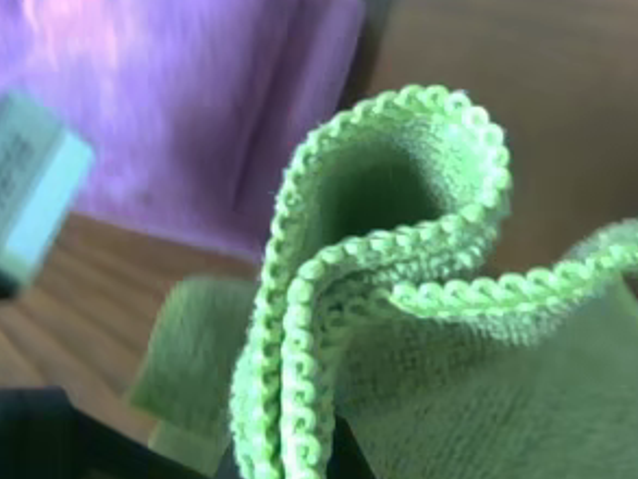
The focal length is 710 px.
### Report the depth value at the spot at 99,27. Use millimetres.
About 261mm.

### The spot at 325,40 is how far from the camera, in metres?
I'd say 0.261m.

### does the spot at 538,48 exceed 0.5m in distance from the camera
No.

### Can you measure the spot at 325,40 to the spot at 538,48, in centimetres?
Just about 7.6cm.

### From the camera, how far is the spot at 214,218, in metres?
It's 0.246m away.

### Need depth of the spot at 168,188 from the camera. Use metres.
It's 0.237m away.

